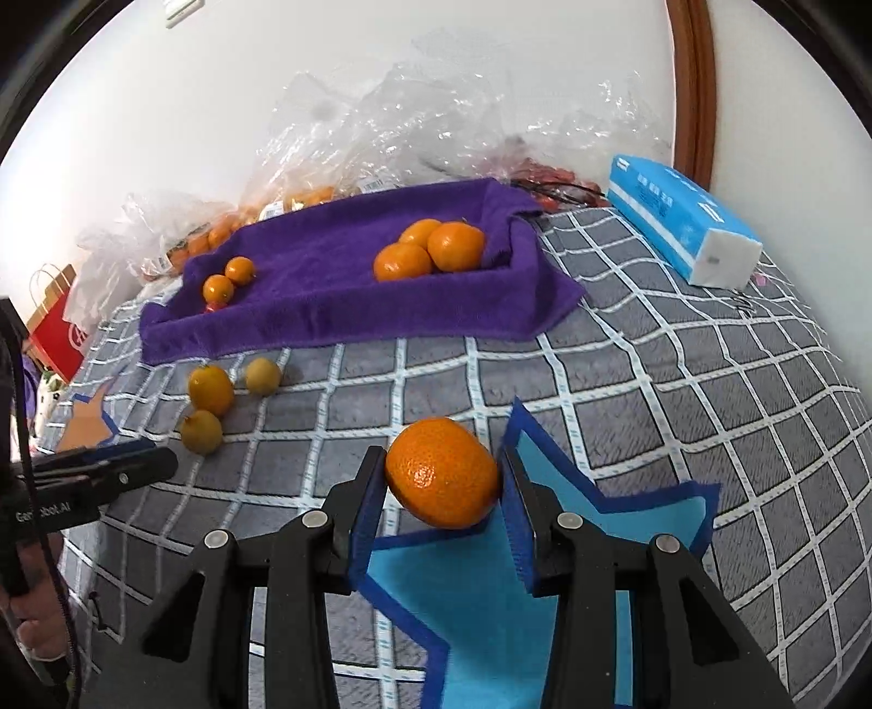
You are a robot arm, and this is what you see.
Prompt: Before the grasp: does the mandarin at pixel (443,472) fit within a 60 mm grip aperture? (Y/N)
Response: Y

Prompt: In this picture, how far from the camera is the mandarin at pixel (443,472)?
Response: 99 mm

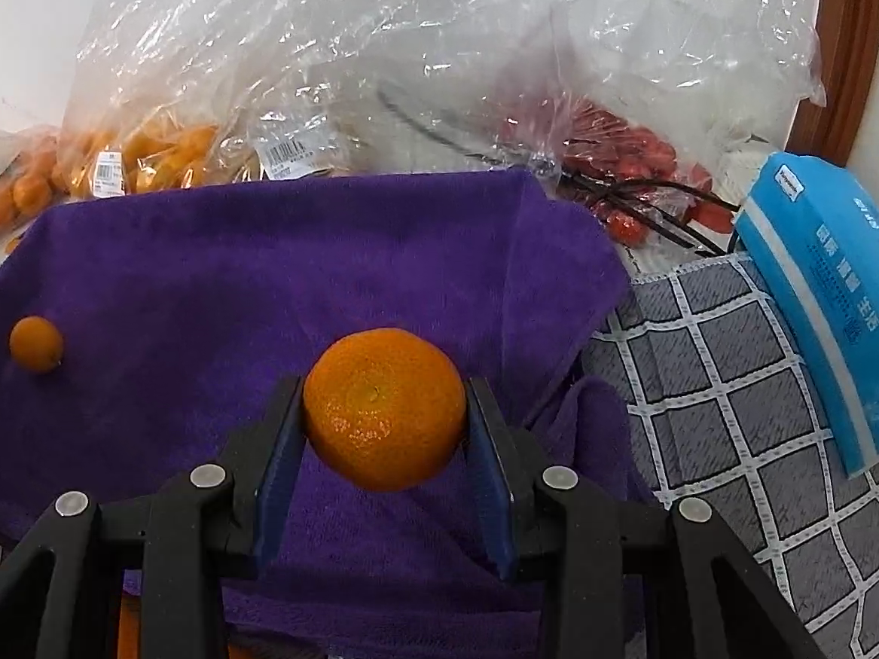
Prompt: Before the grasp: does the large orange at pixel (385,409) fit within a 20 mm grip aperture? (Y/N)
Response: N

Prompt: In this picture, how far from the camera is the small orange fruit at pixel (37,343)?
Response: 193 mm

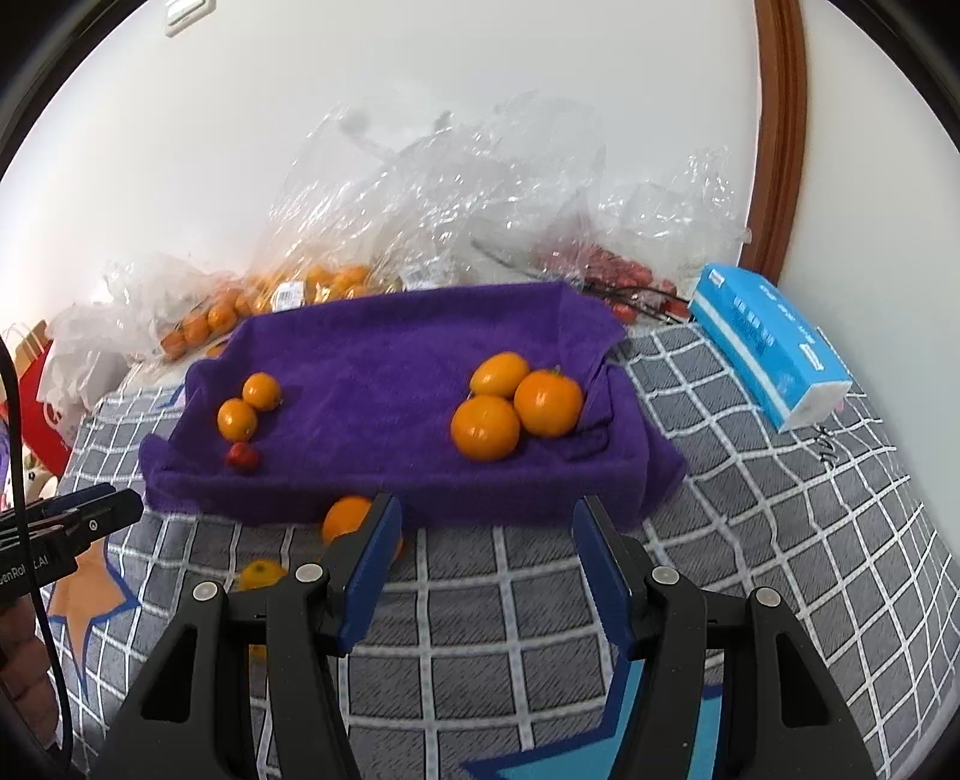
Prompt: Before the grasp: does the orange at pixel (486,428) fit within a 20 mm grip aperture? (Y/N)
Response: N

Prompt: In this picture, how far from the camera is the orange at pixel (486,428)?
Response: 211 mm

